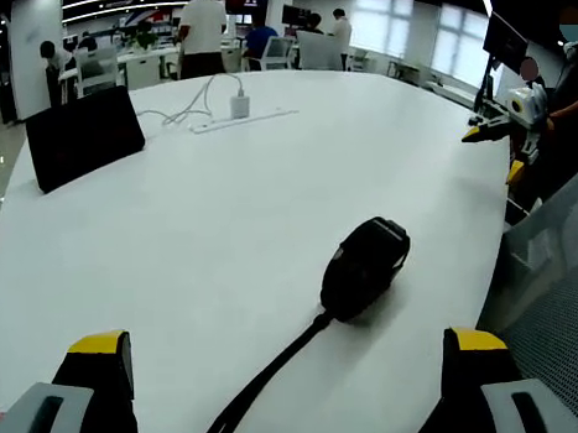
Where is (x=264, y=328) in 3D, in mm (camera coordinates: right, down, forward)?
(-22, 98, 215)

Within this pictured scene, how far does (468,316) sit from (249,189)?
1.067 ft

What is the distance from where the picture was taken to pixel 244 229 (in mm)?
305

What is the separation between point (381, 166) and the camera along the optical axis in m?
0.463

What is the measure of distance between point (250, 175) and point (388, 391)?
1.098 ft

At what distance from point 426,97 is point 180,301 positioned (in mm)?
1521

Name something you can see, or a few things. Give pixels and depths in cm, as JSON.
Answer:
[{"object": "strap", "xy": [253, 390], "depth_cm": 17.1}, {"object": "tape measure", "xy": [366, 262], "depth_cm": 19.5}]

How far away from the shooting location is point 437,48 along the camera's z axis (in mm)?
3792

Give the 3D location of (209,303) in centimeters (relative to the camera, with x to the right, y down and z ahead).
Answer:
(-7.3, 8.1, 22.6)

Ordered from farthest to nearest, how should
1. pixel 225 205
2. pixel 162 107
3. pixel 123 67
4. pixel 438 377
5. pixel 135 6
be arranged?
1. pixel 135 6
2. pixel 123 67
3. pixel 162 107
4. pixel 225 205
5. pixel 438 377

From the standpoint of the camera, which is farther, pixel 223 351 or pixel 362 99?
pixel 362 99

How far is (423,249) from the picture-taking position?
0.998ft

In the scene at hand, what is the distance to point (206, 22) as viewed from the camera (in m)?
1.970

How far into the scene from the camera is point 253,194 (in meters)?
0.357

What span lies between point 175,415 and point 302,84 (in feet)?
3.467

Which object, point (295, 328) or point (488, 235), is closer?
point (295, 328)

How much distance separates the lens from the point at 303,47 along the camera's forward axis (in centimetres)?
155.6

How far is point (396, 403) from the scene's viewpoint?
0.534 ft
